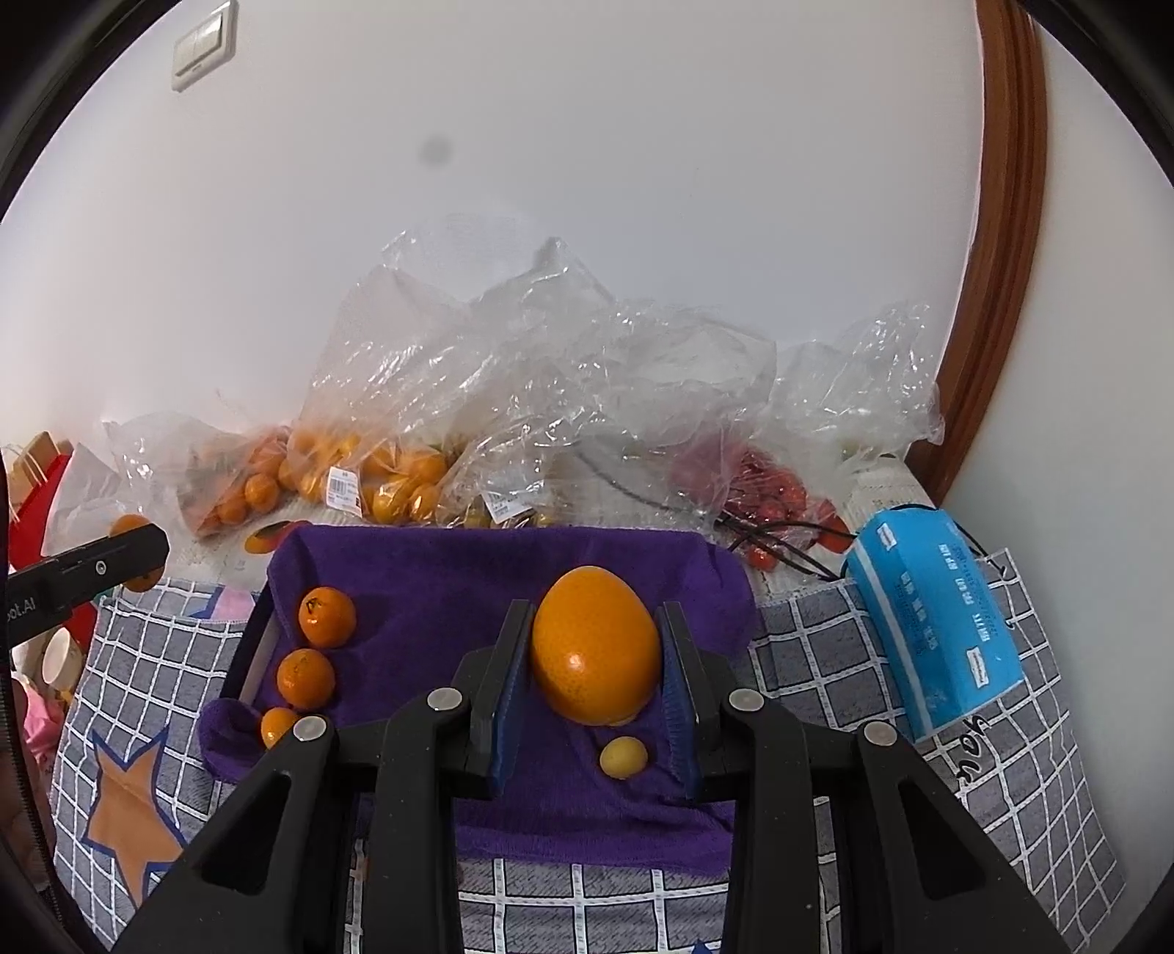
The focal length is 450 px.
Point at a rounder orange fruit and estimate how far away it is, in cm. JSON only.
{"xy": [593, 641], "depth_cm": 9.8}
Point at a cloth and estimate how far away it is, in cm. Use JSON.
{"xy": [430, 594], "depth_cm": 30.8}
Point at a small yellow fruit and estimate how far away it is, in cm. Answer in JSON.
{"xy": [625, 756], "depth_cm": 21.2}
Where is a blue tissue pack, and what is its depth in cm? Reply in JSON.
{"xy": [943, 630], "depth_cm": 20.7}
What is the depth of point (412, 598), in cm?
30.6
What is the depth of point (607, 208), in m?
0.313
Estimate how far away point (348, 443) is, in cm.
35.9
